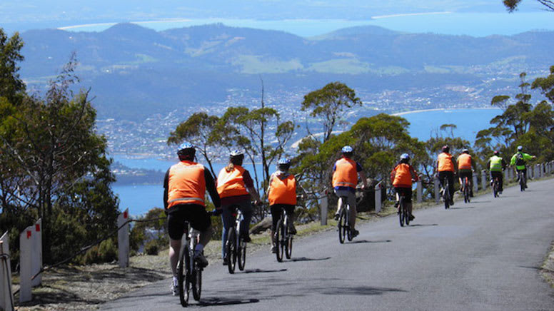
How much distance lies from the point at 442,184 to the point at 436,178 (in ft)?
18.4

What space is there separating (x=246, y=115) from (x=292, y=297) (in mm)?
48190

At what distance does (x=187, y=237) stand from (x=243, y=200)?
2.53 metres

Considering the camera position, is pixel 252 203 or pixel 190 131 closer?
pixel 252 203

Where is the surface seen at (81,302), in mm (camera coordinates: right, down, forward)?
(-2621, 1972, 10508)

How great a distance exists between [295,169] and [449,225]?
34732 millimetres

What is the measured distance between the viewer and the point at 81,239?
17297 millimetres

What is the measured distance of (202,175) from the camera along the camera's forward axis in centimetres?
901

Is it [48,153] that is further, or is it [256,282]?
[48,153]

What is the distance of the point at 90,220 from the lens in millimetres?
28609

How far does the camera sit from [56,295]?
35.8 ft

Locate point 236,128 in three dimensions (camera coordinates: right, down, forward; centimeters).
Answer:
(-299, -199, 5825)

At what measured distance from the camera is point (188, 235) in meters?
9.24

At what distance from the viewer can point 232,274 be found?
1188 cm

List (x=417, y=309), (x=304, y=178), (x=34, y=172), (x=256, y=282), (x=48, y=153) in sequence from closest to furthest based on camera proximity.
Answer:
1. (x=417, y=309)
2. (x=256, y=282)
3. (x=48, y=153)
4. (x=34, y=172)
5. (x=304, y=178)

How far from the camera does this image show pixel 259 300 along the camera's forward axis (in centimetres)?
918

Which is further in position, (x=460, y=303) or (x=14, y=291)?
(x=14, y=291)

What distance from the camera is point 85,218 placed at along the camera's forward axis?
91.0ft

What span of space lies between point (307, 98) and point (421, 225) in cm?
4245

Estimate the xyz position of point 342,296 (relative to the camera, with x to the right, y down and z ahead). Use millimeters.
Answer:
(769, 1659, 9242)

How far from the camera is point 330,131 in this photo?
190ft

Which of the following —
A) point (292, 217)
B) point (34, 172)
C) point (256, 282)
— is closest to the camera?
point (256, 282)

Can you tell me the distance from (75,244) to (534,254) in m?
9.31
